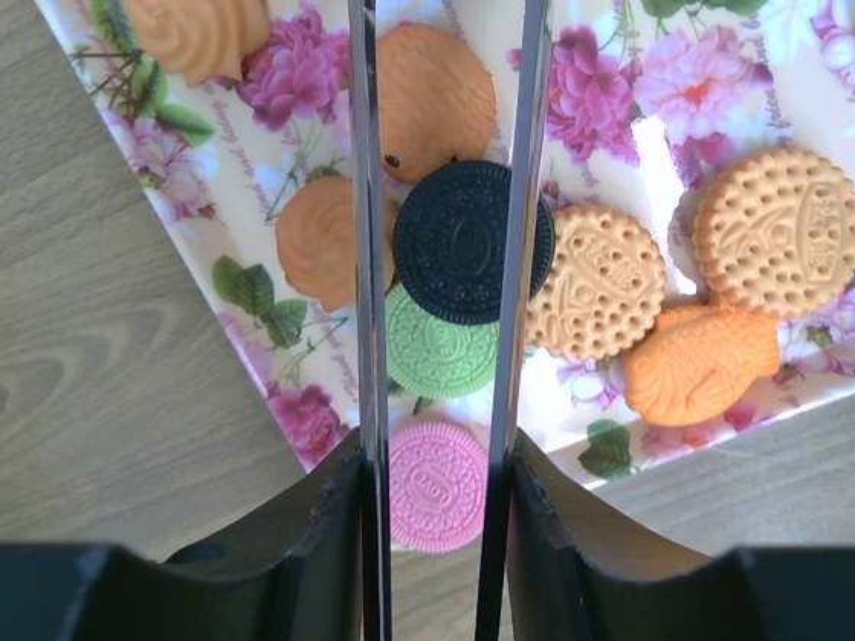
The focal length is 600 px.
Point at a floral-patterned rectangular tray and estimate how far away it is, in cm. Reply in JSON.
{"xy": [719, 80], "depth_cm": 17.0}
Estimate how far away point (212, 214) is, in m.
0.191
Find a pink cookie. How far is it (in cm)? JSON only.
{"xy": [437, 461], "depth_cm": 20.4}
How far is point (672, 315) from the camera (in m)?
0.183
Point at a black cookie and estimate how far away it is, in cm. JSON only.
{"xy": [451, 225], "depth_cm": 16.7}
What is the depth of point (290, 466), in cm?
22.4
